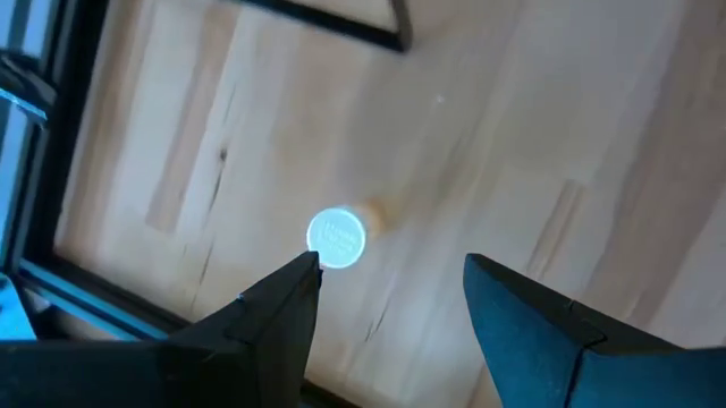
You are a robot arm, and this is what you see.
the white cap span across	1.1 inches.
